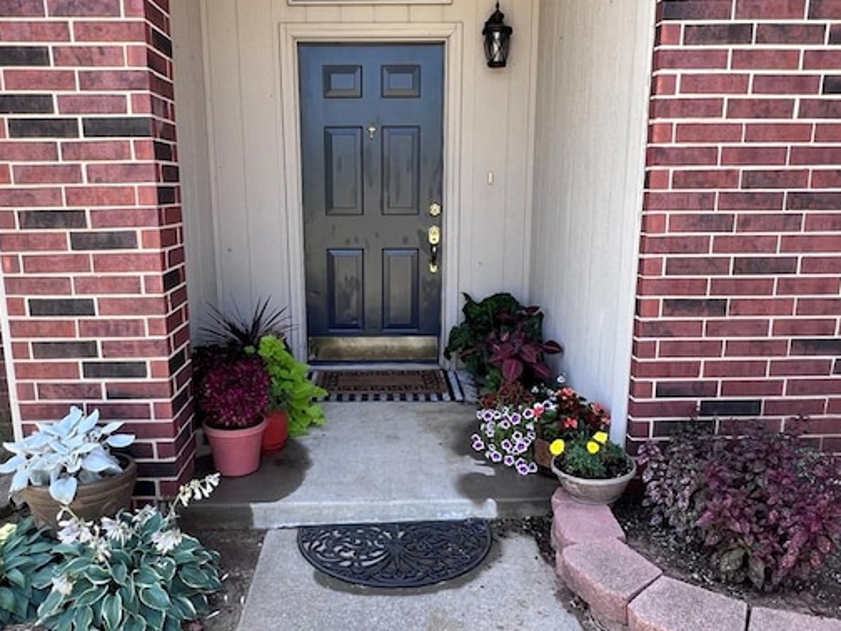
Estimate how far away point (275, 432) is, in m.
3.16
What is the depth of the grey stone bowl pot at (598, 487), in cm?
255.7
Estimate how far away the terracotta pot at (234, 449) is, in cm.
292.4
